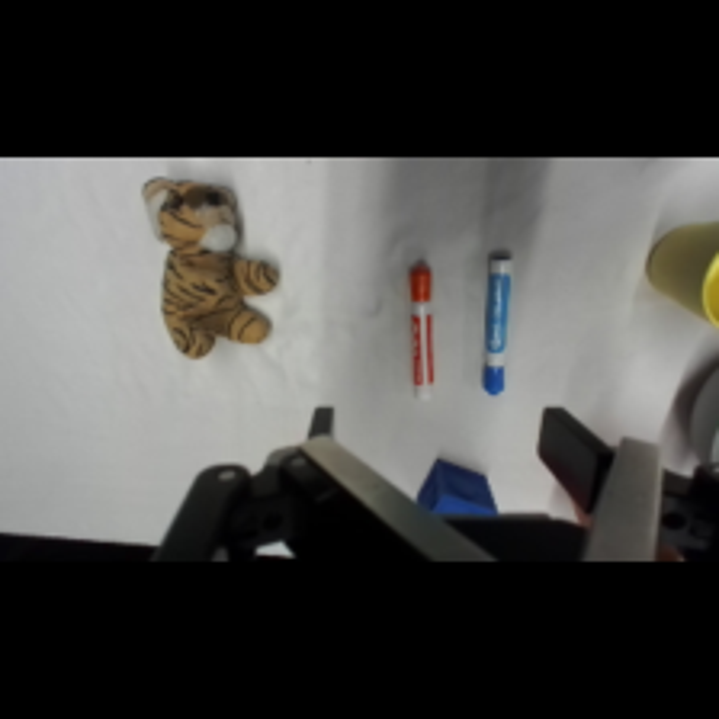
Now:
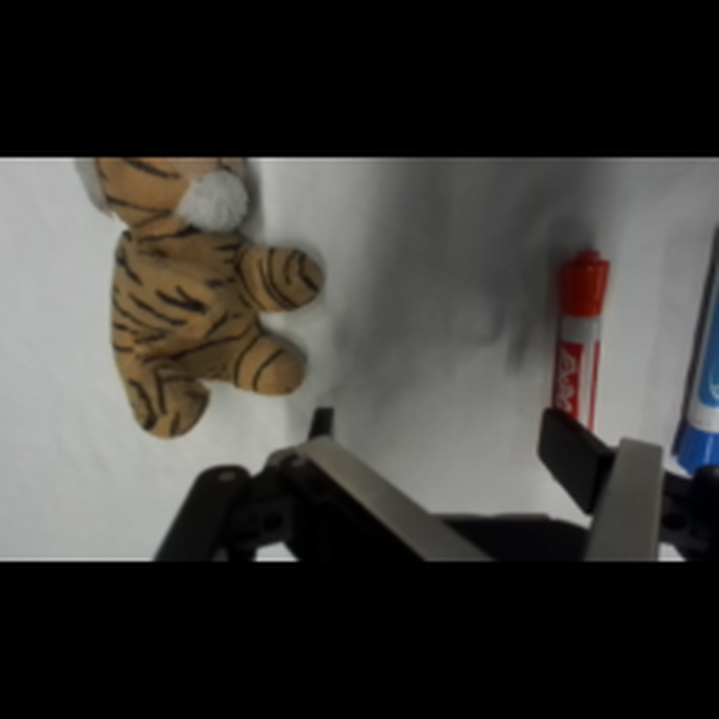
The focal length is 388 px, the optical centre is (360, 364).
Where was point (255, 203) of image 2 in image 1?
[241, 235]
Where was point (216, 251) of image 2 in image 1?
[219, 262]
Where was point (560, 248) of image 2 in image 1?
[408, 263]
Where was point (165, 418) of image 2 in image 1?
[194, 347]
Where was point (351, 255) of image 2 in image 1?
[294, 264]
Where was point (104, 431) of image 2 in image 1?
[146, 368]
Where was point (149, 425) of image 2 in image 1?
[186, 350]
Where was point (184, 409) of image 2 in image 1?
[204, 342]
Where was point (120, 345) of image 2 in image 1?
[168, 310]
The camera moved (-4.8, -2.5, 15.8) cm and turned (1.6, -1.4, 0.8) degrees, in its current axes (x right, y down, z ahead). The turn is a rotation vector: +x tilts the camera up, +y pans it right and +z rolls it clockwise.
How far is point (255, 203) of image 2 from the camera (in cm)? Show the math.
In image 1: (241, 235)
Lens distortion: small
Corrected for the turn = (241, 235) rotated by (-1.6, 1.4, -0.8) degrees = (251, 249)
Shift in y = 249 − 203 = 46 px
Pixels from centre = 249 − 364 = -115 px
Depth = (focal length × move down − pixels from centre × move ahead) / shift = (388 × (-2.5) − (-115) × 15.8) / 46 = (-970 − (-1817)) / 46 = 847 / 46 = 18.4 cm
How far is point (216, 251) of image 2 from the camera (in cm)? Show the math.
In image 1: (219, 262)
Lens distortion: small
Corrected for the turn = (219, 262) rotated by (-1.6, 1.4, -0.8) degrees = (229, 276)
Shift in y = 276 − 251 = 25 px
Pixels from centre = 276 − 364 = -88 px
Depth = (focal length × move down − pixels from centre × move ahead) / shift = (388 × (-2.5) − (-88) × 15.8) / 25 = (-970 − (-1390.4)) / 25 = 420.4 / 25 = 16.8 cm
